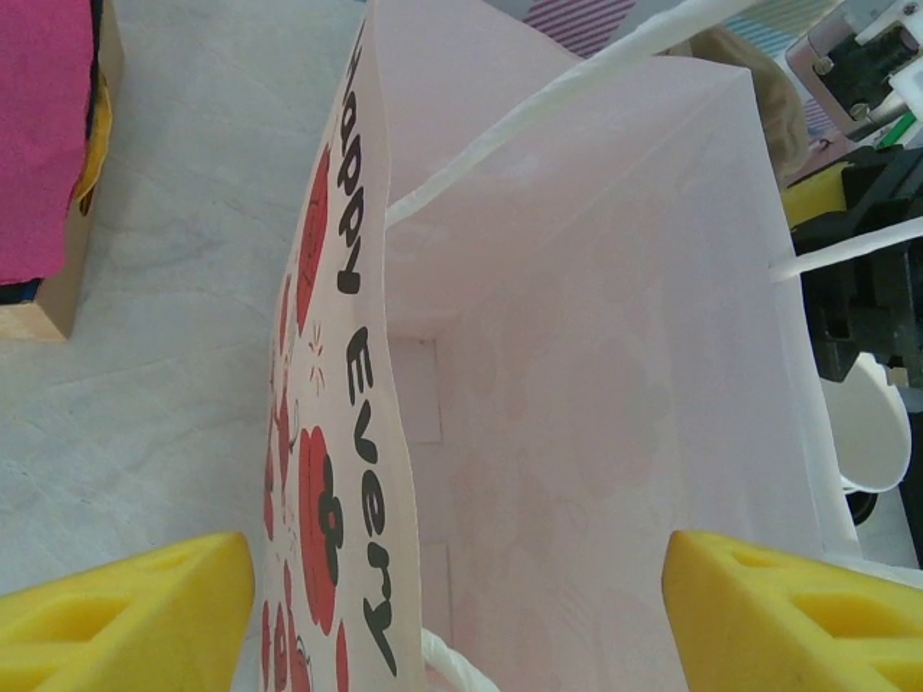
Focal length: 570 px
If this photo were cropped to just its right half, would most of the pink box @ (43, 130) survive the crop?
no

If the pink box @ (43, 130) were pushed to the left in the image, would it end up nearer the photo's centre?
no

